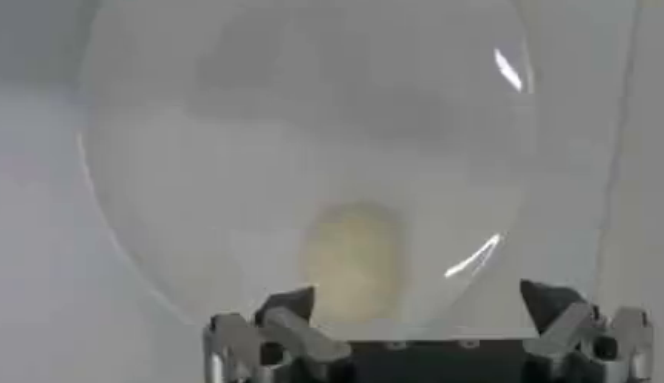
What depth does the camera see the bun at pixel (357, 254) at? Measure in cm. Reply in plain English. 37.2 cm from the camera.
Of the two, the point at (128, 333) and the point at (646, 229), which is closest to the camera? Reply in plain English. The point at (128, 333) is the nearer one.
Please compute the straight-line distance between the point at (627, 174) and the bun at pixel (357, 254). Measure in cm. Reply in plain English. They're about 26.5 cm apart.
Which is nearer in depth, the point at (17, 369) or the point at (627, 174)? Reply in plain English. The point at (17, 369) is the nearer one.
